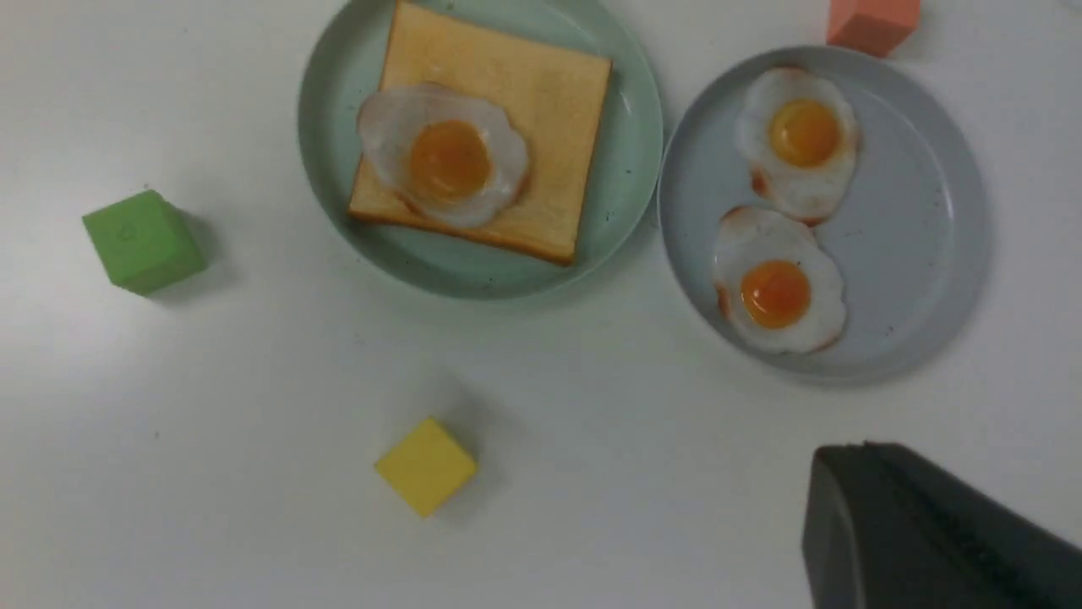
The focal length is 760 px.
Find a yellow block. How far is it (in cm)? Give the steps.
Location: (424, 464)
Opposite edges: (398, 494), (456, 439)
Size in the image = sqrt((456 - 398)^2 + (494 - 439)^2) = 80 px
Real size: about 3.6 cm
Depth = focal length * real size / size in the image = 760 * 3.6 / 80 = 34.2 cm
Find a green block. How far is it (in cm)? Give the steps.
Location: (143, 241)
Opposite edges: (125, 198), (167, 287)
Size in the image = sqrt((167 - 125)^2 + (287 - 198)^2) = 98 px
Real size: about 4.6 cm
Depth = focal length * real size / size in the image = 760 * 4.6 / 98 = 35.7 cm
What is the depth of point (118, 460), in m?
0.371
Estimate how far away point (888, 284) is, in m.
0.432
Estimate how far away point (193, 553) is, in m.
0.371
